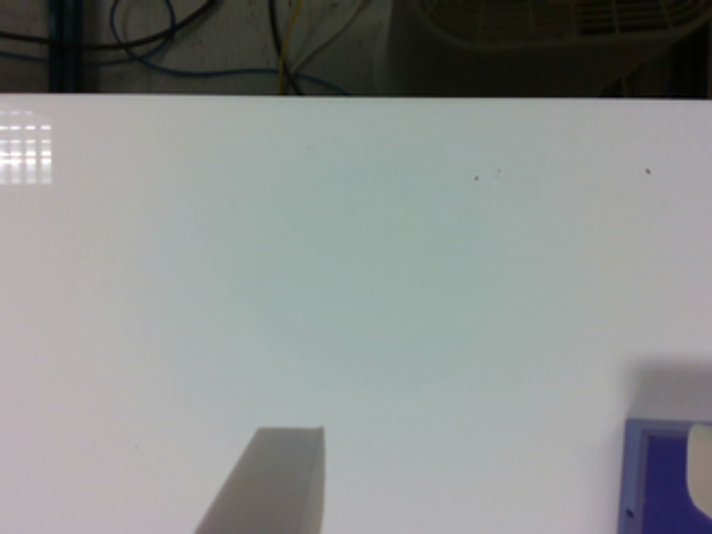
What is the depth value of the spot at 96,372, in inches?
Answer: 12.7 in
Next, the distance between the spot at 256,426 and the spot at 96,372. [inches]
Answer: 3.1 in
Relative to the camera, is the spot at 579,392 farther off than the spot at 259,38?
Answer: no
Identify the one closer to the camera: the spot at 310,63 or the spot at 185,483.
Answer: the spot at 185,483
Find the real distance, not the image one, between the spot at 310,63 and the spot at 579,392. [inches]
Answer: 41.8 in
